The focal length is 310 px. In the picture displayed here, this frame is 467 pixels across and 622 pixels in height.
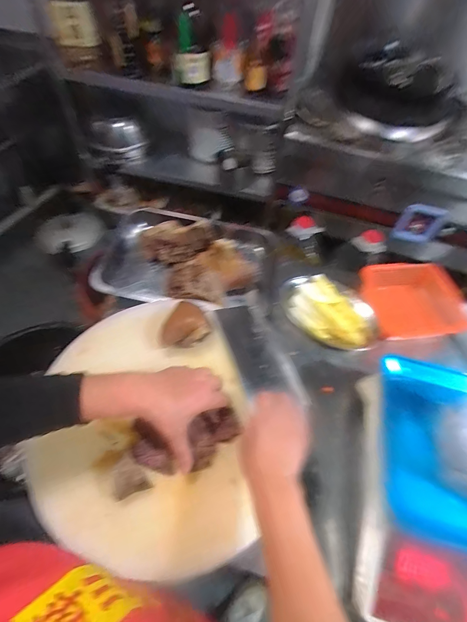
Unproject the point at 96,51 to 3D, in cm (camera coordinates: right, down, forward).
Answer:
(-52.2, -98.8, 119.7)

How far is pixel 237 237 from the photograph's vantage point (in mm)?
764

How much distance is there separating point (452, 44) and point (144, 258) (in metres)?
2.08

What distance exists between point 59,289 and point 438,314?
166.3 centimetres

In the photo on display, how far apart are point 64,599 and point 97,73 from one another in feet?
5.35

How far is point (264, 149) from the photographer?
143.4 cm

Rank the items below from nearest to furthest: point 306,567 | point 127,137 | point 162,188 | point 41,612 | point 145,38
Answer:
point 41,612 < point 306,567 < point 145,38 < point 127,137 < point 162,188

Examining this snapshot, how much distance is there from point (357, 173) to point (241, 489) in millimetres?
1294

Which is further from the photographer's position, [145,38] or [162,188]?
[162,188]

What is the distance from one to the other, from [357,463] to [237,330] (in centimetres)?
29.6

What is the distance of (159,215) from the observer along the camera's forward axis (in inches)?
29.56

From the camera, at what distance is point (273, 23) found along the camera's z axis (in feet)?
3.65

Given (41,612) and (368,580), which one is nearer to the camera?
(41,612)

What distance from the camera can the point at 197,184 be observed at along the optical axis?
1.65m

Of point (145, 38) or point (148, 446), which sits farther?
point (145, 38)

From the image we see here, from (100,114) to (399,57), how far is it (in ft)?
4.33

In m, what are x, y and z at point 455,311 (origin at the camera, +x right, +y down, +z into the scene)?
(0.482, 0.000, 0.684)

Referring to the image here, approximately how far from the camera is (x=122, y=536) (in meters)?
0.36

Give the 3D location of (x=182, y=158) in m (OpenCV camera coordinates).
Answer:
(-0.253, -0.755, 1.557)

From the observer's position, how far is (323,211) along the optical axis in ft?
4.64

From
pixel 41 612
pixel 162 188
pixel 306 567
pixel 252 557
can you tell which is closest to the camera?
pixel 41 612

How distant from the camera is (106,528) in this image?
361 millimetres

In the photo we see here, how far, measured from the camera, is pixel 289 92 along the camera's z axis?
1228mm
